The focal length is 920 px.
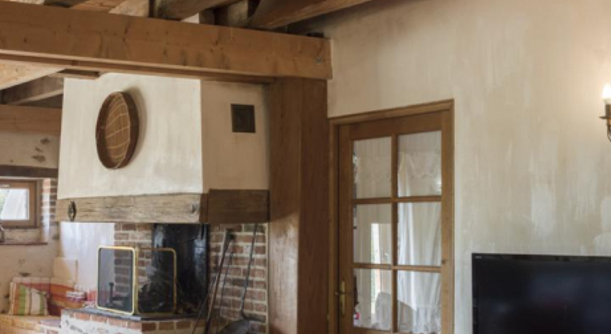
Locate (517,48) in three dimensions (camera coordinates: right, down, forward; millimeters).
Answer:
(925, -520, 4352)

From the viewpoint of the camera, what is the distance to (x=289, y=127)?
5046 millimetres

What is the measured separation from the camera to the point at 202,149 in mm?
4848

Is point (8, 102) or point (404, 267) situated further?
point (8, 102)

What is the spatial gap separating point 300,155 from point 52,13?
1568 mm

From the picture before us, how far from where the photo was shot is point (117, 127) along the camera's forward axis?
5632 millimetres

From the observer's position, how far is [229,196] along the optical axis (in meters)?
4.92

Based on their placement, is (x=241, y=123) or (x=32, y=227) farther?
(x=32, y=227)

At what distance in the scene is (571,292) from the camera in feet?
12.5

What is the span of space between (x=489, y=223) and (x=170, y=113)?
6.04 feet

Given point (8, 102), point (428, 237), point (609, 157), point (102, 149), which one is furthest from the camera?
point (8, 102)

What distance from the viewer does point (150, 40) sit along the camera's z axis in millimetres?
4422

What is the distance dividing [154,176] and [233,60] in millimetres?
912

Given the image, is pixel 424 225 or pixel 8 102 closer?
pixel 424 225

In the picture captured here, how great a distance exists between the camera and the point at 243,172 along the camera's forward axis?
5011mm

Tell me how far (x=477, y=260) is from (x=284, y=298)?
123cm

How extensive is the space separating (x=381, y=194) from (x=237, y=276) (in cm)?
104

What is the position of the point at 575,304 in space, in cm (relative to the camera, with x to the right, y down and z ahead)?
(104, 54, 377)

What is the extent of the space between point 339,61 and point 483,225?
4.20 feet

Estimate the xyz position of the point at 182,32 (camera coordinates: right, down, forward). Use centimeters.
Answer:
(-61, -66, 456)

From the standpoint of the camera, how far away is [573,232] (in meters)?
4.07

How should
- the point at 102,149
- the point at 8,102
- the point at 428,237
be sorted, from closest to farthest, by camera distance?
the point at 428,237
the point at 102,149
the point at 8,102

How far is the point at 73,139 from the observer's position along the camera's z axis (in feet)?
20.3
